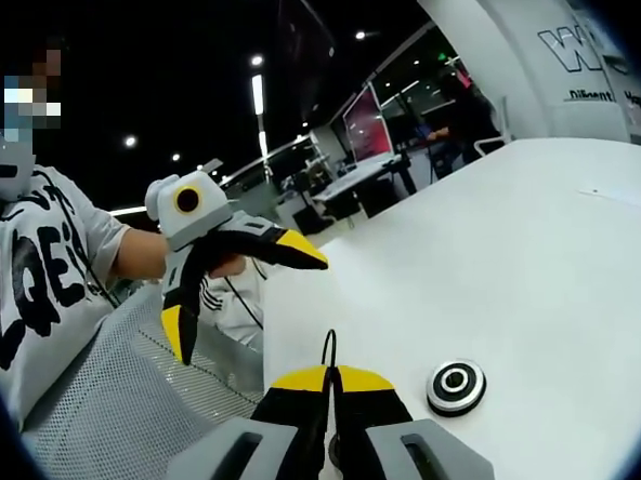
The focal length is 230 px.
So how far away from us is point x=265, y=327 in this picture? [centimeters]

34.6 centimeters.

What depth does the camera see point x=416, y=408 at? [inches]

4.9 inches.

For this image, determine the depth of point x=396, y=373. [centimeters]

16.3 centimeters.

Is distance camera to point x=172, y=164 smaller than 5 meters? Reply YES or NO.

YES.

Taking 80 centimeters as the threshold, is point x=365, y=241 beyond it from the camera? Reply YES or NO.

NO.

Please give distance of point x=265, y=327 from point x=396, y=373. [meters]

0.241 meters.

